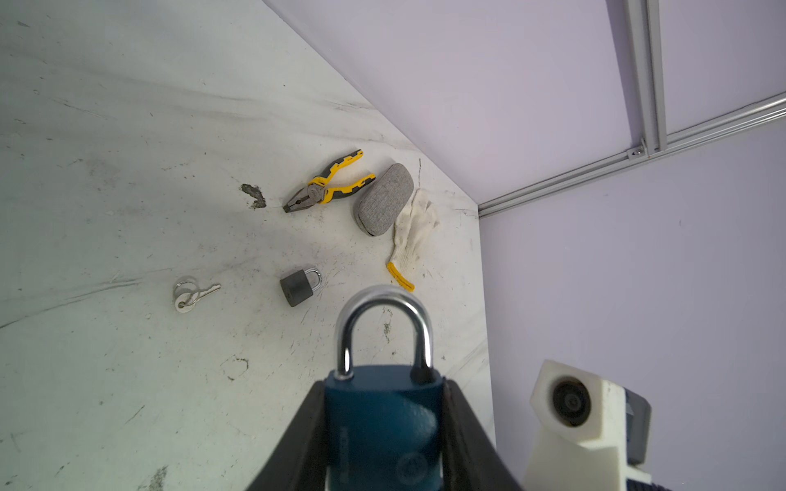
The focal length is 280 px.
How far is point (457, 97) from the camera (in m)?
0.53
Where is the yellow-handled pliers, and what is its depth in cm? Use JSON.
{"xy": [315, 193], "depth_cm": 36.0}
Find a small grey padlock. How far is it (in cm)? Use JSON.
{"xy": [296, 285], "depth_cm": 31.5}
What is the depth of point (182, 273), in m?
0.25
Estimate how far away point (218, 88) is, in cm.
31.4
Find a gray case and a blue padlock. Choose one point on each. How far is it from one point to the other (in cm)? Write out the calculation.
Gray case: pixel (380, 205), depth ~ 42.1 cm
Blue padlock: pixel (383, 401), depth ~ 8.0 cm
Offset in the image plane ~ 9.5 cm
Depth offset = 42.1 - 8.0 = 34.1 cm
Straight-line distance = sqrt(offset in the image plane**2 + depth offset**2) = sqrt(9.5**2 + 34.1**2) = 35.4 cm
